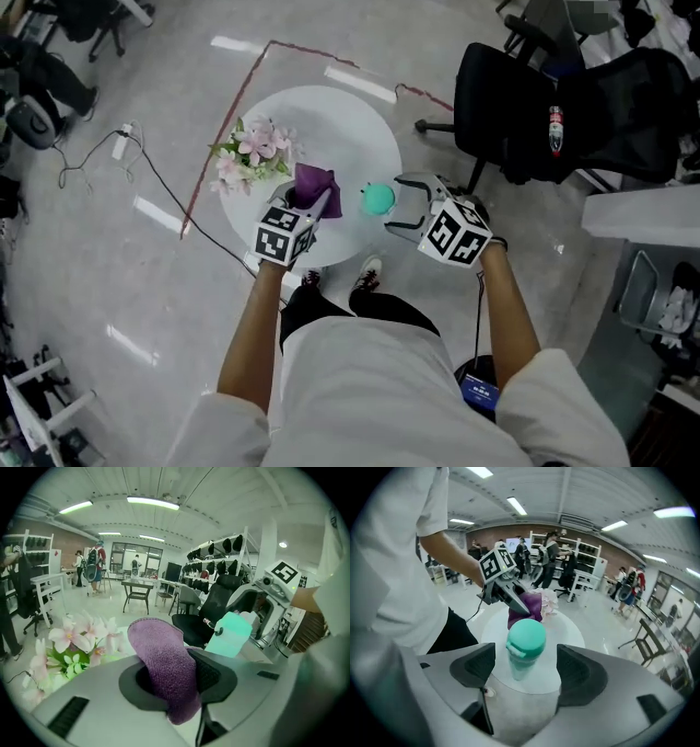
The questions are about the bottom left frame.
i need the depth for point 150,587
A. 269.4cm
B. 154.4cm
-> B
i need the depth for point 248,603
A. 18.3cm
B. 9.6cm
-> A
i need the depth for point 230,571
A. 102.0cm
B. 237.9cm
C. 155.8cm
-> A
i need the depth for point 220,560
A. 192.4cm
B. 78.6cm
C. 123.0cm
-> C
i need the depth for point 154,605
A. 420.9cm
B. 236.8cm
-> B
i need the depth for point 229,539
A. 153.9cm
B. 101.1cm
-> B
